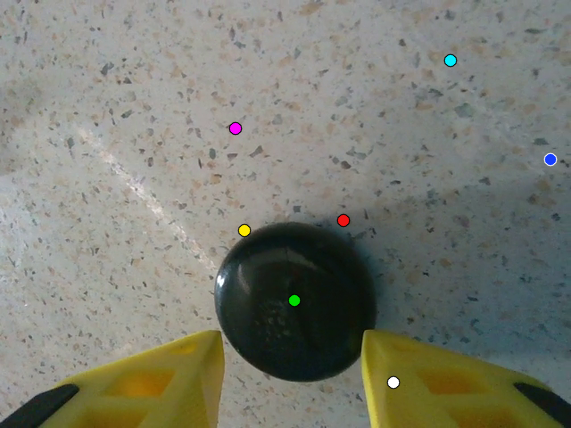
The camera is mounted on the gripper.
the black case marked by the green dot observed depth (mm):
93
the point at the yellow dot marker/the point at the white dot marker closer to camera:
point at the white dot marker
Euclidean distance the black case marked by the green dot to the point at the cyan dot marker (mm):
74
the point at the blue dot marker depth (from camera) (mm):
88
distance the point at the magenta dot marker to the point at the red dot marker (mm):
44
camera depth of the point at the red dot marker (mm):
107
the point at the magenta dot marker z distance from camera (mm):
110
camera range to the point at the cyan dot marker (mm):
89
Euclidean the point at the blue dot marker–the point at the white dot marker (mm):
69
